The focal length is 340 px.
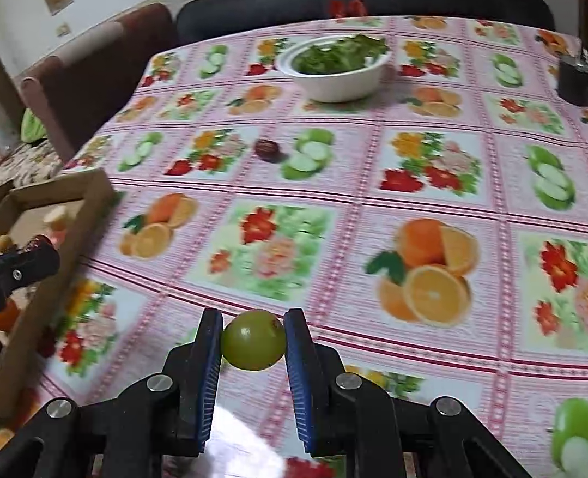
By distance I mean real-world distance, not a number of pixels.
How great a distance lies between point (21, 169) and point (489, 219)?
2411mm

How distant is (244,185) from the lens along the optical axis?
32.4cm

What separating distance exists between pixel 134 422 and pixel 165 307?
193 mm

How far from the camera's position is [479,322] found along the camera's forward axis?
0.18m

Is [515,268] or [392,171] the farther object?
[392,171]

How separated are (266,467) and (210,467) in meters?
0.03

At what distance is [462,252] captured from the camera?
0.22 m

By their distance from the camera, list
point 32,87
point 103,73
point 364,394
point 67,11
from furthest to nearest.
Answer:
point 67,11
point 103,73
point 32,87
point 364,394

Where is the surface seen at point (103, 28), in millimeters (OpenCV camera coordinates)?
(-914, -1060, 1231)

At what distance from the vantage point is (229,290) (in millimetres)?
241

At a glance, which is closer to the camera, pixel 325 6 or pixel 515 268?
pixel 515 268

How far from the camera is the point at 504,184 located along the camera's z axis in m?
0.25

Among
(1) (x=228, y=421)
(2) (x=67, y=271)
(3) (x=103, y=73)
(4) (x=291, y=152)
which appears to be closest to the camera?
(1) (x=228, y=421)

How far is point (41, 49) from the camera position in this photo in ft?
6.34

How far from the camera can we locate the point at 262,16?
1308mm

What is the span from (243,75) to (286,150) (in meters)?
0.24

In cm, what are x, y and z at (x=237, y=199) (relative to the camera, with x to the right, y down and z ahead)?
(-5.2, -3.7, 31.2)

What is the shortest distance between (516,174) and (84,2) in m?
2.65

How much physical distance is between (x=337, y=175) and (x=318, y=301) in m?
0.13

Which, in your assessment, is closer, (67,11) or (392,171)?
(392,171)

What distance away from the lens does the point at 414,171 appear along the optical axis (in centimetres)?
28.7

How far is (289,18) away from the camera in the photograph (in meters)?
1.29

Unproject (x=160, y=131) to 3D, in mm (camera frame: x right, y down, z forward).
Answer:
(-194, -159, 450)
